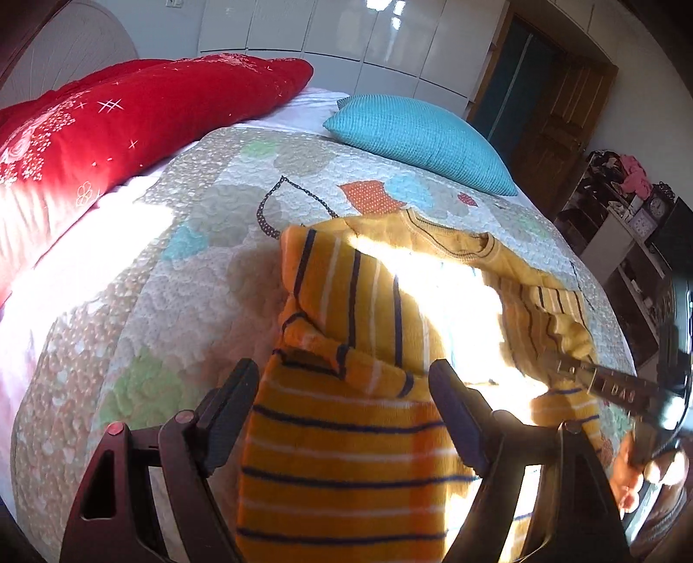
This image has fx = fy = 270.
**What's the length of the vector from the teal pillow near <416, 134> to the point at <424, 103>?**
14.2cm

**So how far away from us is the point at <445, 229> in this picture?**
34.9cm

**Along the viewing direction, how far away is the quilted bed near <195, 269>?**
21.9cm

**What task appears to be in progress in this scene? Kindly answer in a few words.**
Folding a striped garment.

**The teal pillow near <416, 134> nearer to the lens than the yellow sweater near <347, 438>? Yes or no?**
no

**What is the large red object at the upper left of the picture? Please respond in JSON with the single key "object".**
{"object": "bedding"}

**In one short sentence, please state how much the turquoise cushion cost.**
The cost of the cushion cannot be determined from the photo.

